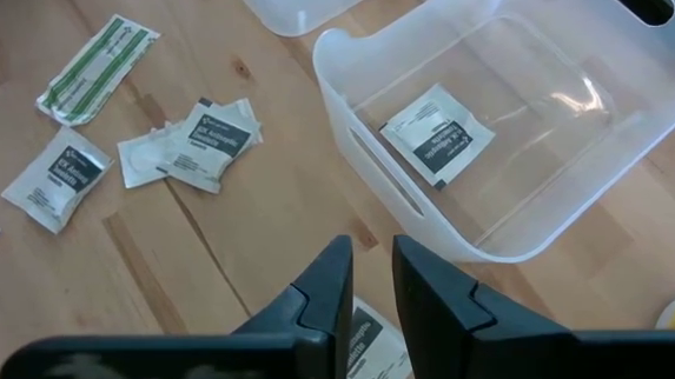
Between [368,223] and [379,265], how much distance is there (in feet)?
0.089

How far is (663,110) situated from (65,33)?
0.435 meters

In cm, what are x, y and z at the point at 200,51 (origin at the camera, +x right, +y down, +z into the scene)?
(-9.9, -10.0, 27.8)

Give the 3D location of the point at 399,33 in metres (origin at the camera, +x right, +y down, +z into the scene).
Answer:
(0.038, -0.094, 0.229)

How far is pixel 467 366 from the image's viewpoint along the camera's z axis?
62 millimetres

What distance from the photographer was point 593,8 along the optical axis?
0.294 m

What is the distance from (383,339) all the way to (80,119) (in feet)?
0.798

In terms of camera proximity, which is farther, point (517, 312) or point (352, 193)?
point (352, 193)

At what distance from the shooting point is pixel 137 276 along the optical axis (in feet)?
0.748

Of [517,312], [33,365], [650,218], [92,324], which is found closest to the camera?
[33,365]

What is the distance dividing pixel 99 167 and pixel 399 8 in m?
0.240

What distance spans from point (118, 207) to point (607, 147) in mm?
325

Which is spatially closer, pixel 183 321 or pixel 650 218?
pixel 183 321

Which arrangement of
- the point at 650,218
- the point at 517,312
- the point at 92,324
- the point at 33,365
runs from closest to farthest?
the point at 33,365, the point at 517,312, the point at 92,324, the point at 650,218

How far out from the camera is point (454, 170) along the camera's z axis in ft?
0.790

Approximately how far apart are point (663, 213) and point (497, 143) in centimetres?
11.6

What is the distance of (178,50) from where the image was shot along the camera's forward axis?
0.913 feet

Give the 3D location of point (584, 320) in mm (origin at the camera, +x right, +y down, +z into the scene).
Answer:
(147, 78, 223)

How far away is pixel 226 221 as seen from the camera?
23.9cm

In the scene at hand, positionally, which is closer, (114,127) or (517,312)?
(517,312)

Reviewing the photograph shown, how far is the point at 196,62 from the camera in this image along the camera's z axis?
0.275m

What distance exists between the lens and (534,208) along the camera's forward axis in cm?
24.3

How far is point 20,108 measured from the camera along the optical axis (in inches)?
10.30
